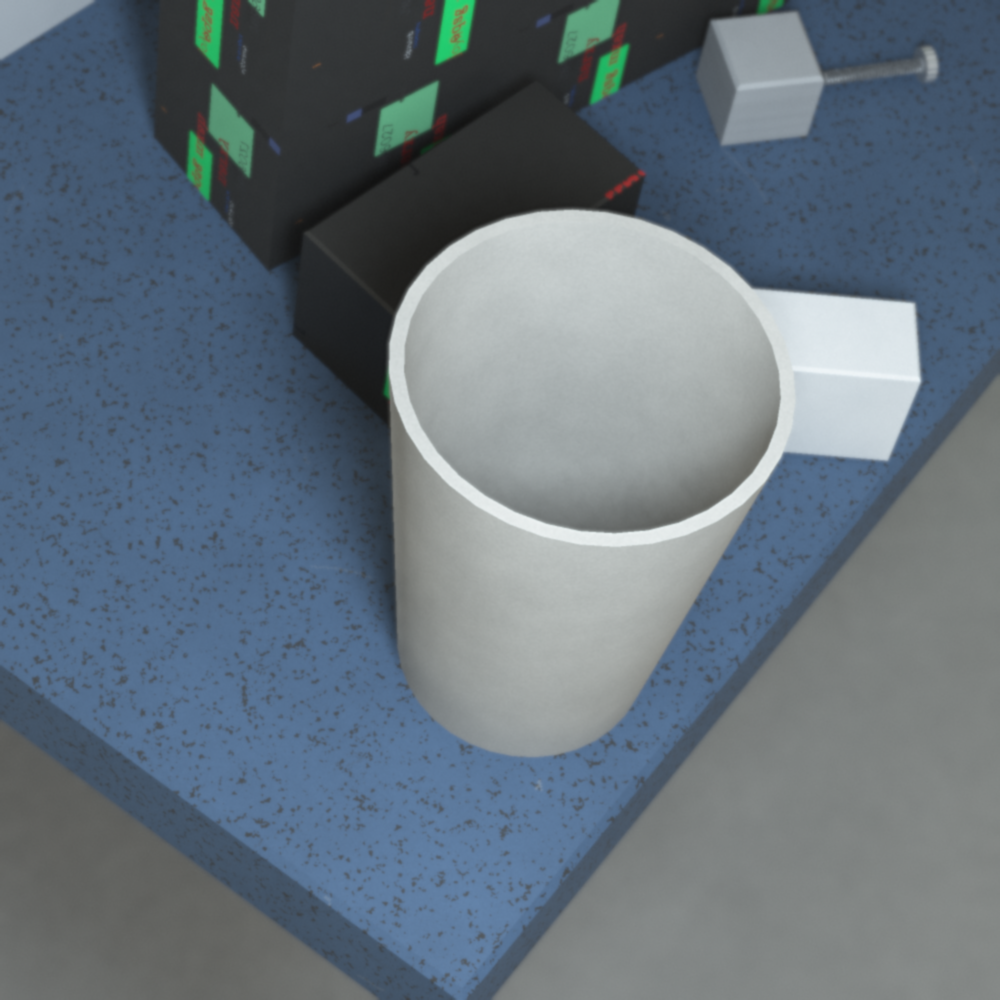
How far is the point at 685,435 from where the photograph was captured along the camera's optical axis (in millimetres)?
656

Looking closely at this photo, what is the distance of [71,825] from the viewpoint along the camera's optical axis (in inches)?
56.32

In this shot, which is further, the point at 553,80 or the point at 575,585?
the point at 553,80

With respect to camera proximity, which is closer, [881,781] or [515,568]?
[515,568]

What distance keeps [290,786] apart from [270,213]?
0.144 m

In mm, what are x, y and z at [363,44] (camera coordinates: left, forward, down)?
(31, 694, -104)

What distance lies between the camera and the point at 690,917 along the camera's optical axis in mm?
1445

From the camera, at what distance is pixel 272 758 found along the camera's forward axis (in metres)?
0.672

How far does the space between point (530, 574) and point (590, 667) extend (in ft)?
0.151

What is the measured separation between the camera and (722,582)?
28.03 inches

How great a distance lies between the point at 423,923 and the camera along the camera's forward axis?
0.655 metres

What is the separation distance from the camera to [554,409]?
67.1 cm

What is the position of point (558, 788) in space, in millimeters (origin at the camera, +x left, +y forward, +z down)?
(-13, 677, 64)

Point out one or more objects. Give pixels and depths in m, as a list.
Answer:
- cube (759, 78): 0.768 m
- cup (573, 432): 0.676 m

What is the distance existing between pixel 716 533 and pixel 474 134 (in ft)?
0.536

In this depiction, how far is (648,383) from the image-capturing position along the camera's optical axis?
2.152ft

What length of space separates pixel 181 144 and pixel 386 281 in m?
0.085
